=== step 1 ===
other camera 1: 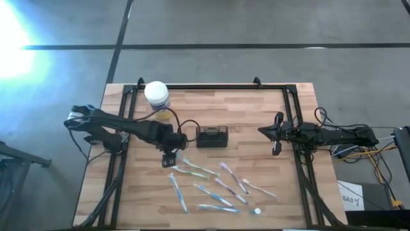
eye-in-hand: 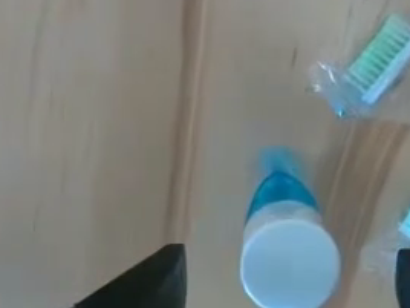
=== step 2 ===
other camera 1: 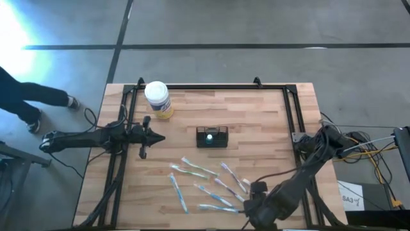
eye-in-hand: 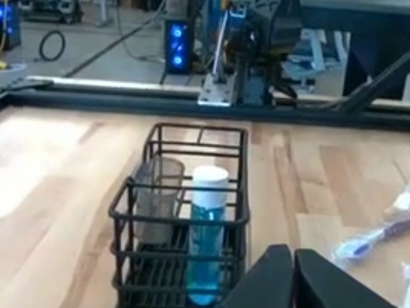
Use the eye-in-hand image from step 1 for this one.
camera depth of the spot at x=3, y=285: 25.2 centimeters
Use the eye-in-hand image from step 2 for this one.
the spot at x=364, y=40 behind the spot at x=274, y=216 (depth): 65.4 centimeters
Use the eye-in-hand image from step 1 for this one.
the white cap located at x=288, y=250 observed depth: 12.8 centimeters
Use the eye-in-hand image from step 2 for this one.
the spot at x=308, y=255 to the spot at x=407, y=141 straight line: 64.5 centimeters
